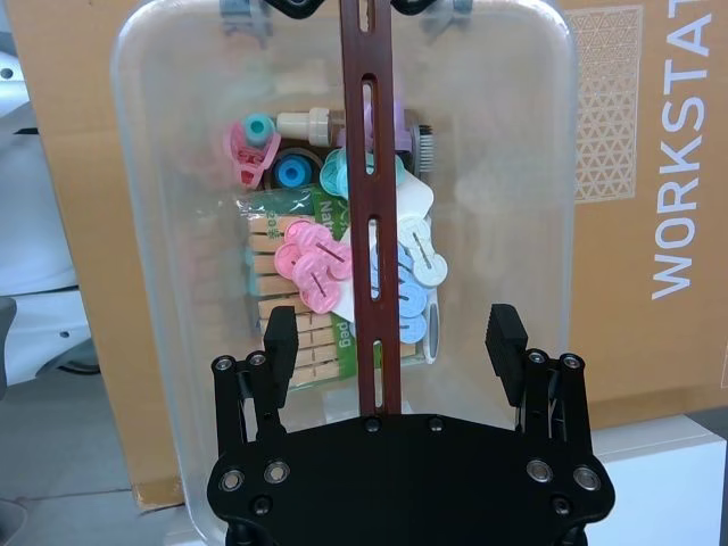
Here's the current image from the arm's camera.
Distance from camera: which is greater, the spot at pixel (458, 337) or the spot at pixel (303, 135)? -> the spot at pixel (458, 337)
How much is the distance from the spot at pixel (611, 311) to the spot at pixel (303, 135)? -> 12.3 inches
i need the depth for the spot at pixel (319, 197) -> 12.3 inches
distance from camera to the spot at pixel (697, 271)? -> 15.9 inches
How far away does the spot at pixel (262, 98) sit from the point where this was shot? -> 12.4 inches
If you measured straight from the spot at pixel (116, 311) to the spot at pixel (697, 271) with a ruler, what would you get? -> 19.8 inches
